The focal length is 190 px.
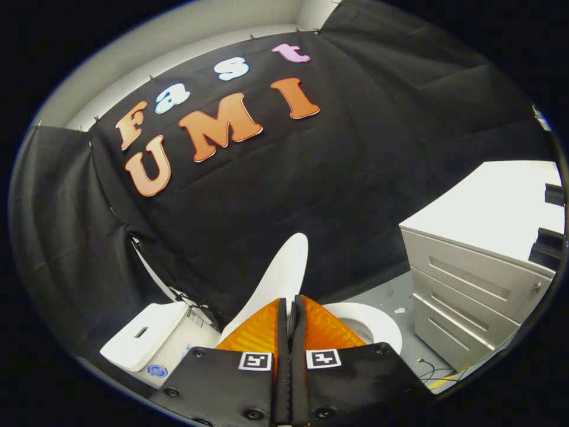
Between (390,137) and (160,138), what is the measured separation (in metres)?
1.266

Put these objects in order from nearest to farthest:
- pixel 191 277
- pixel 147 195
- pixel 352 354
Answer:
1. pixel 352 354
2. pixel 147 195
3. pixel 191 277

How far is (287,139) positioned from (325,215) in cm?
46.7

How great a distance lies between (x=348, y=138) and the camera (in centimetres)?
88.0

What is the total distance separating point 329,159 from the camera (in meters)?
0.899

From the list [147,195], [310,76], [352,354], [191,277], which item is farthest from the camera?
[191,277]

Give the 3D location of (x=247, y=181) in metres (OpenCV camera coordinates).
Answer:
(-0.178, -0.175, 0.910)

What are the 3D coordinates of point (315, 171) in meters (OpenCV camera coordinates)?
(0.146, -0.235, 0.909)

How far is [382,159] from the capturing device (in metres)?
0.897

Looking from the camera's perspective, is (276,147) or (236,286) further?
(236,286)

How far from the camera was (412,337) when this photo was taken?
21.33 inches

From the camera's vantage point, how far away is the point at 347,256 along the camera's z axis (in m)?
1.008

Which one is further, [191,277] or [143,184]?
[191,277]

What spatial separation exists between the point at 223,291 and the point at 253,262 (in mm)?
349

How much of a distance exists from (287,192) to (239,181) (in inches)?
9.43

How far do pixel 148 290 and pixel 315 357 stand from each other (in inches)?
49.18

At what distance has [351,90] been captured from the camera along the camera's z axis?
82.2cm

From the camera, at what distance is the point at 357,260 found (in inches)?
40.04

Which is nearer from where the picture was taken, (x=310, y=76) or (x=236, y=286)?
(x=310, y=76)

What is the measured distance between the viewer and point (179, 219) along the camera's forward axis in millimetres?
962

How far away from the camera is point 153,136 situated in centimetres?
84.6

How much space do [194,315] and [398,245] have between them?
110.8cm

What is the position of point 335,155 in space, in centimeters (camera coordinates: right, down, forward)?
(25.0, -32.9, 89.6)
